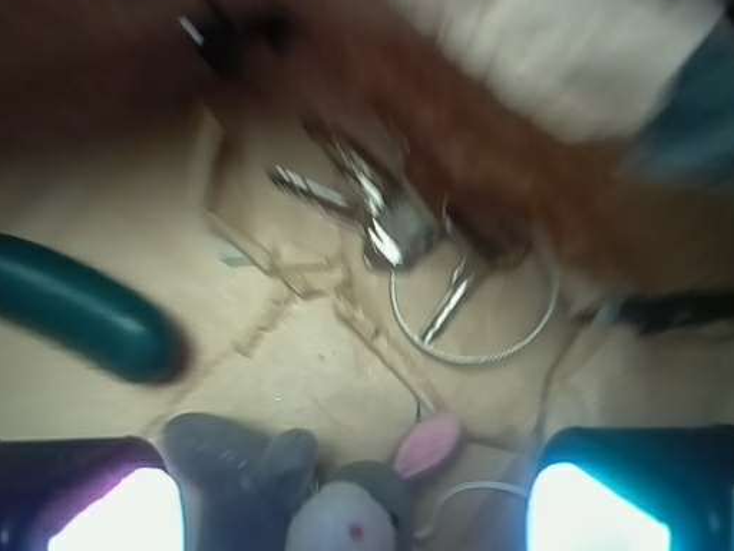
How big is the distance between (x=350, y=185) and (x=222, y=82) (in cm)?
6.0

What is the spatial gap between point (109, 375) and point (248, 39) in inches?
4.59

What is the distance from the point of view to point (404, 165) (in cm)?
17.0

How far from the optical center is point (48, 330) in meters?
0.133

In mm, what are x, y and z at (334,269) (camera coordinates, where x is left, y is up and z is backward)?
(11, 2, -164)

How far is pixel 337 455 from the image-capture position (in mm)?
148

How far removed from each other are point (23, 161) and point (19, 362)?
0.068 meters

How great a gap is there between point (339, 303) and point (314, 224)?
2.9 centimetres

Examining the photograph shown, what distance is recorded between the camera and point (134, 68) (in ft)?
0.509

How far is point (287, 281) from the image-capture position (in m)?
0.161

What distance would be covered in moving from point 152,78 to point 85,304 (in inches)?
3.30

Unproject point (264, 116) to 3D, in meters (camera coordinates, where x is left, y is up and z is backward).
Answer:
(0.037, 0.058, -0.173)

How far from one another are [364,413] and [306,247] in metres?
0.060

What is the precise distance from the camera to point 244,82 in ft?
0.567

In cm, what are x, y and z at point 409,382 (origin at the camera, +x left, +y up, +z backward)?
(-1.4, -3.5, -15.7)

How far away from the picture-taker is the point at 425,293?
16.5 cm

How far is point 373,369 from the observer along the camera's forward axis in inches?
6.17

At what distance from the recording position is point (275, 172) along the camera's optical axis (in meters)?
0.170
